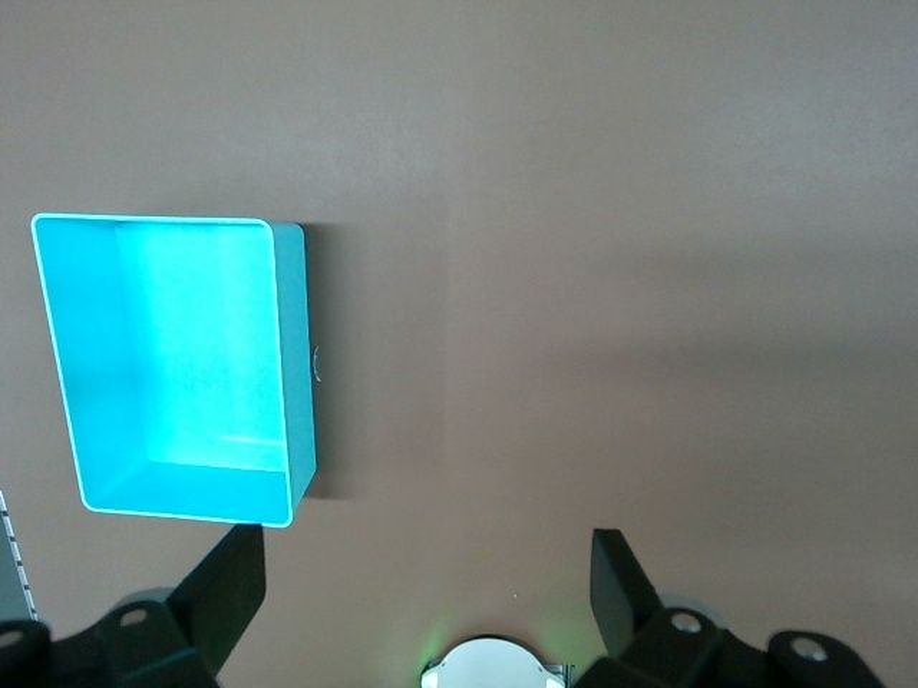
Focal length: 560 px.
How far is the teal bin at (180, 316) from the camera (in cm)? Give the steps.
Real span ≈ 32.9 cm
Edge pixels: (174, 218), (174, 516)
Span in the image = 516 − 218 = 298 px
Distance = focal length × real span ÷ span in the image = 560 × 32.9 ÷ 298 = 61.8 cm
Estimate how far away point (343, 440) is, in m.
0.67
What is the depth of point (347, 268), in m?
0.61
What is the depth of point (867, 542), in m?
0.64
